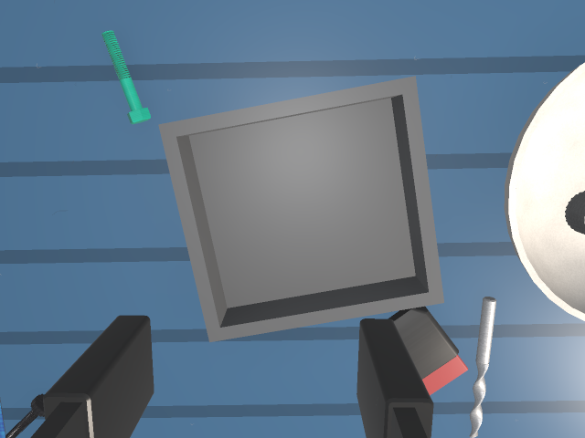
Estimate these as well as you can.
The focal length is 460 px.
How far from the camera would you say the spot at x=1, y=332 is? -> 25.3 cm
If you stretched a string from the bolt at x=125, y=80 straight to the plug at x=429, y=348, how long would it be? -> 20.4 cm
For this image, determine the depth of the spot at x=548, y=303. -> 24.8 cm
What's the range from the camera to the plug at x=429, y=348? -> 24.3 cm
